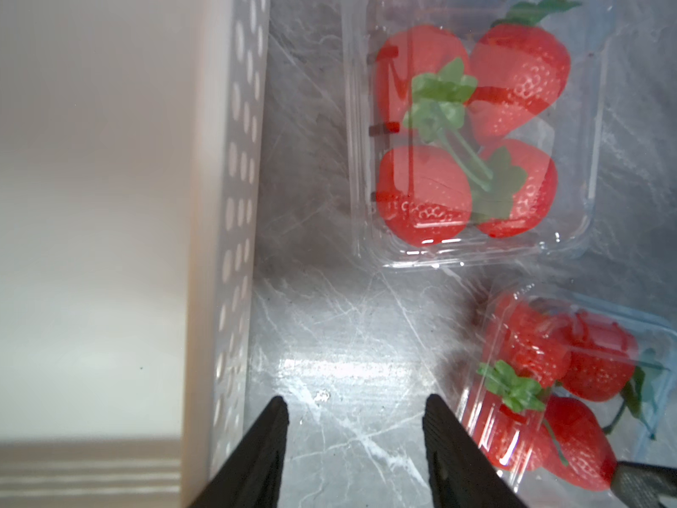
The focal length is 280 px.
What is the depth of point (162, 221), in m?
0.13
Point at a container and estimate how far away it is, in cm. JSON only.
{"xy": [474, 104], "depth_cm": 10.5}
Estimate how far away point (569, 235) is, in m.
0.16
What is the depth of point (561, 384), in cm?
14.2
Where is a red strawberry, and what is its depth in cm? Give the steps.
Position in the image: (423, 189)
Endpoints: (375, 196), (471, 196)
Size in pixels = 471 - 375 = 96 px
True size ≈ 3.7 cm
Distance = focal length * true size / size in pixels = 280 * 3.7 / 96 = 10.8 cm
